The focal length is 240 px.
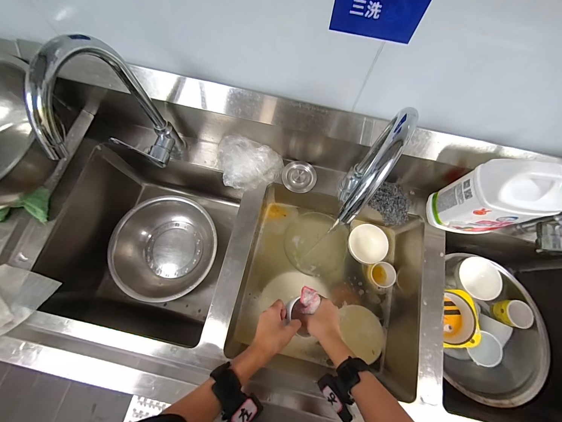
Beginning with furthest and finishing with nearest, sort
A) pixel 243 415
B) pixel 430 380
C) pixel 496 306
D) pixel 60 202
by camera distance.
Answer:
pixel 496 306
pixel 60 202
pixel 430 380
pixel 243 415

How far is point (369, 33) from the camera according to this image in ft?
1.12

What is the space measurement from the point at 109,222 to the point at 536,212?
100.8cm

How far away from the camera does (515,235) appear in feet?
1.99

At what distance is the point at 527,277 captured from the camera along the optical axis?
2.472 feet

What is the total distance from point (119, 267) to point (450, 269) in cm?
95.7

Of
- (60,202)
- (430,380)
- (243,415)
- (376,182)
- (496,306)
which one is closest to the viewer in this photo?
(376,182)

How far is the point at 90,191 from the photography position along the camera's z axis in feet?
2.06

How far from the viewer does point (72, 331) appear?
1.632 feet

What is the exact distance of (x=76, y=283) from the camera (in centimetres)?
66.8

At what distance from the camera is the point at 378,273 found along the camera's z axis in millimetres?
716

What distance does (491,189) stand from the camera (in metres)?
0.40

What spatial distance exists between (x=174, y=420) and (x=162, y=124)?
0.52 meters

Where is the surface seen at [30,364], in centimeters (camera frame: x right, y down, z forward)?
(-48.4, 29.6, 46.2)

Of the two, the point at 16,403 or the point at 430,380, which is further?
the point at 16,403

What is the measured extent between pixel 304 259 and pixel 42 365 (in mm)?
604

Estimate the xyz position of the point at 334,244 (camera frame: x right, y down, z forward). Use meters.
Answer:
(0.161, 0.101, 0.717)

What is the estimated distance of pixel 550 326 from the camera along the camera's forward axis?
0.67 m

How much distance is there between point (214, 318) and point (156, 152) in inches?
15.13

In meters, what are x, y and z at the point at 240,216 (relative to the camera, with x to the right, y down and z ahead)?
(-0.096, 0.013, 0.564)

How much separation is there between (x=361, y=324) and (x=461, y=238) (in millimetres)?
420

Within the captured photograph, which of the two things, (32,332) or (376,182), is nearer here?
(376,182)

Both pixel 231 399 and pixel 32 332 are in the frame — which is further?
pixel 32 332
